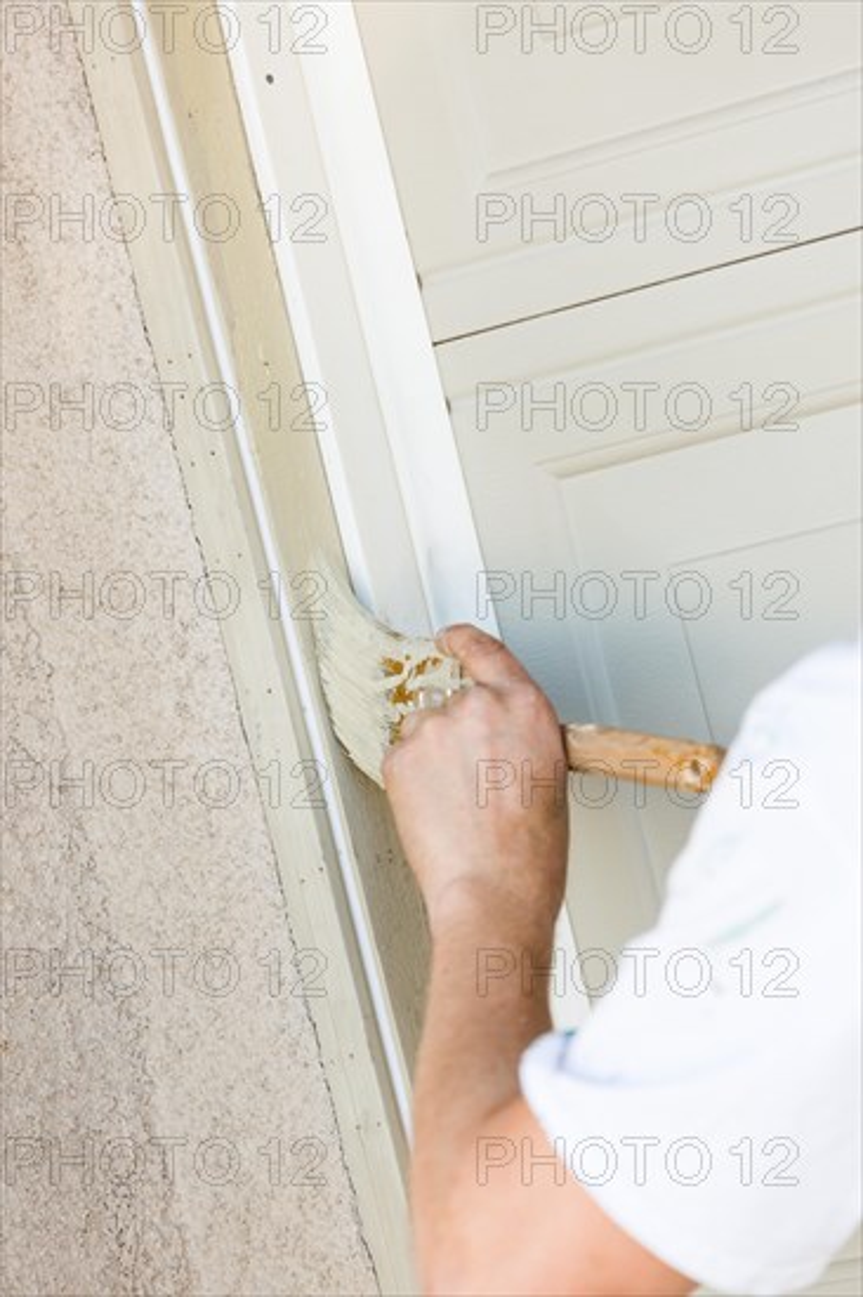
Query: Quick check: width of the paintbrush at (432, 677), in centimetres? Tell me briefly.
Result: The true width of the paintbrush at (432, 677) is 6.2 cm.
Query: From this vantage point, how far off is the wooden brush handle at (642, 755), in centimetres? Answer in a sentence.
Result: From the lens, the wooden brush handle at (642, 755) is about 122.5 cm away.
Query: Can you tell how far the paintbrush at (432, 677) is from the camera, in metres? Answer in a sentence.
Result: Relative to the camera, the paintbrush at (432, 677) sits at a depth of 1.302 m.
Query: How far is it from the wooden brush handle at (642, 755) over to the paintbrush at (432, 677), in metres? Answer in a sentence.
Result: Taking depth into account, the wooden brush handle at (642, 755) and the paintbrush at (432, 677) are 0.121 m apart.
